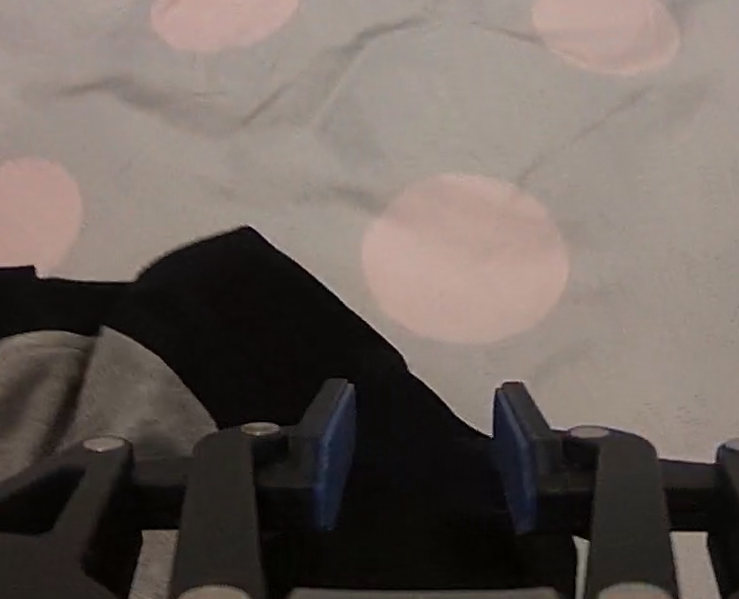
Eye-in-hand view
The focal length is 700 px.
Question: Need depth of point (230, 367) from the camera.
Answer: 19 cm

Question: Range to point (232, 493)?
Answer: 8 cm

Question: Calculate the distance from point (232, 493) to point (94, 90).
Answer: 28 cm

